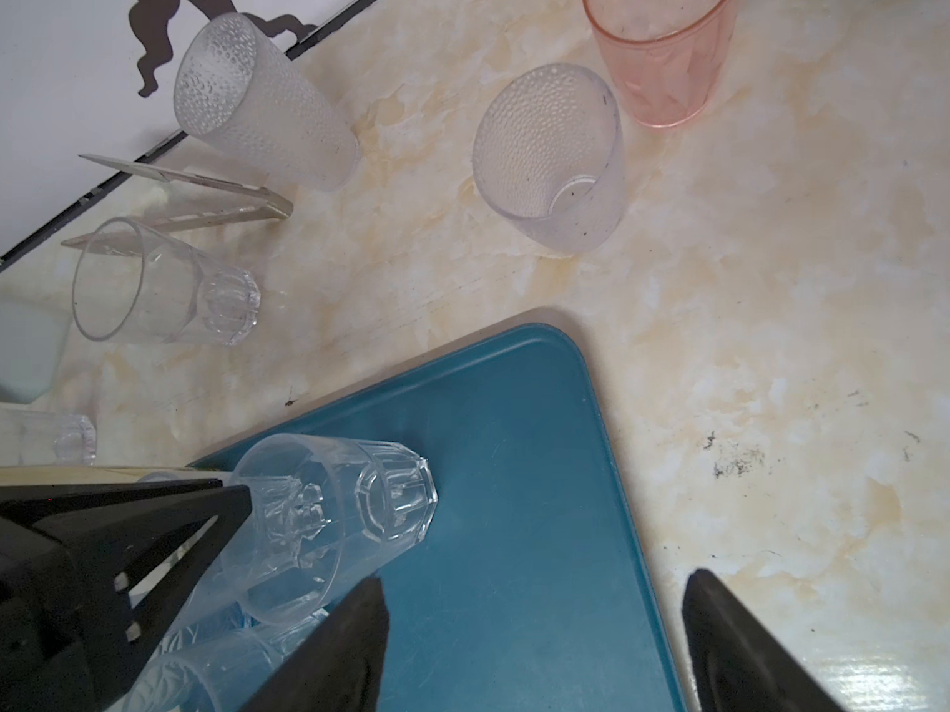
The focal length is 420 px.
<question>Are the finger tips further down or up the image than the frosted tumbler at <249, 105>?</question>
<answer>down</answer>
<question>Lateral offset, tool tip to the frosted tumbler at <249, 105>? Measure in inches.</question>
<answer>left by 6.9 in</answer>
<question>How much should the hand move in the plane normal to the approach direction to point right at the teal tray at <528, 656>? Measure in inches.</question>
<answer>left by 0.2 in, down by 6.7 in</answer>
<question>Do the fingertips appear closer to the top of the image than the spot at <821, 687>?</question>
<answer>yes</answer>
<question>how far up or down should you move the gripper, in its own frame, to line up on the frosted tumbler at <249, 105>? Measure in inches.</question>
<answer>up by 4.1 in</answer>
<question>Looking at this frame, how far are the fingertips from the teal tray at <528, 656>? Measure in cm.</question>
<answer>~19.2 cm</answer>
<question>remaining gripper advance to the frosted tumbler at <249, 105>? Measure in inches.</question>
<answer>~9.0 in</answer>
